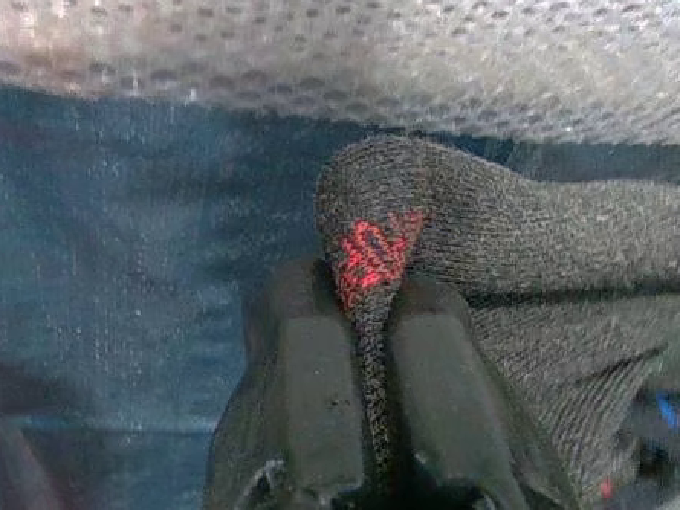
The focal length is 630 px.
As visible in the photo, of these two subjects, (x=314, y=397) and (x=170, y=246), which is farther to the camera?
(x=170, y=246)

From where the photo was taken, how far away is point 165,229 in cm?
21.2

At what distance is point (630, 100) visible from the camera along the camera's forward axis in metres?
0.185

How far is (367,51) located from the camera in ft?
0.540

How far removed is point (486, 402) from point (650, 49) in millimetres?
150

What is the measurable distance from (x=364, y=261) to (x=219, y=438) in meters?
0.027

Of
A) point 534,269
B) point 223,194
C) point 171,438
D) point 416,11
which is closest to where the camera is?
point 534,269

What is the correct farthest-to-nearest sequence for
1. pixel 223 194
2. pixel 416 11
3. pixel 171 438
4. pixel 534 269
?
pixel 171 438
pixel 223 194
pixel 416 11
pixel 534 269

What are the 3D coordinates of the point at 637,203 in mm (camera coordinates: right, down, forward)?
(71, -13, 154)

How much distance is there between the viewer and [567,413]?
11.9 centimetres

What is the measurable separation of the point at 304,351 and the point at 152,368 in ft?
0.733

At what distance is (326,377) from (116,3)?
121mm

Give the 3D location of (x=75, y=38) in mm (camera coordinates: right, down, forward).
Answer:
(-68, -56, 152)

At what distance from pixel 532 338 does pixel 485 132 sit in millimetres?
94

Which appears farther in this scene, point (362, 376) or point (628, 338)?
point (628, 338)

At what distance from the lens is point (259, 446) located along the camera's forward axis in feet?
0.202

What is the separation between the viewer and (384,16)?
15.6 centimetres

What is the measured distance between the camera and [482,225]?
12.0 cm

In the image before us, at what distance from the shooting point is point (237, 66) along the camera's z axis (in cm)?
16.5

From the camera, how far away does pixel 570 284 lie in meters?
0.120

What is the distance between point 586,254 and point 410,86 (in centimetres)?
7.5

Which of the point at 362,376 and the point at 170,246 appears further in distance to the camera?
the point at 170,246

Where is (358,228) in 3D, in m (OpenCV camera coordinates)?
(0.002, -0.004, 0.082)
